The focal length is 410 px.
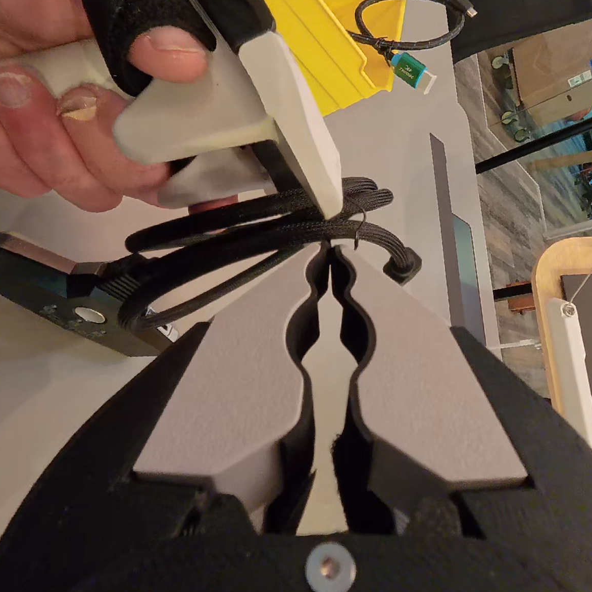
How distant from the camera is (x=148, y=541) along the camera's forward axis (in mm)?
58

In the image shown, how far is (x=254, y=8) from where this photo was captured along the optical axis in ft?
0.395

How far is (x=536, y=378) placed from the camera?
287.4 cm

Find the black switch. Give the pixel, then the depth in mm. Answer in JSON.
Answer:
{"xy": [50, 291], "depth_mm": 197}

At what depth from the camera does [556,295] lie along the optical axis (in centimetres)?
37.3

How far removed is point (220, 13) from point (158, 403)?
113 millimetres

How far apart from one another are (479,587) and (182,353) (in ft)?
0.214

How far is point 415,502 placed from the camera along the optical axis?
2.64 inches

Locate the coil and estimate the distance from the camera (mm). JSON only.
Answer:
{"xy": [209, 238], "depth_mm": 146}

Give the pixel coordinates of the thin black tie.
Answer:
(360,222)

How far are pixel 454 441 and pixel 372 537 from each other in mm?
24

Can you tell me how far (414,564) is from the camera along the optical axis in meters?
0.050

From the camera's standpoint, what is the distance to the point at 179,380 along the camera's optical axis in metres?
0.082

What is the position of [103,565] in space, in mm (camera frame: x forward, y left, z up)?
(56, 24, -35)

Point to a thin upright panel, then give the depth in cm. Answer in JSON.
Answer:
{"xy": [448, 222], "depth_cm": 63.8}

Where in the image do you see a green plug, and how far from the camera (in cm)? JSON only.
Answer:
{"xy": [408, 66], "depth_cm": 35.1}

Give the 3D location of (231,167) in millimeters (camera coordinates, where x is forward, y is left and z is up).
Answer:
(164, 24, 51)

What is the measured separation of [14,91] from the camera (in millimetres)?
142
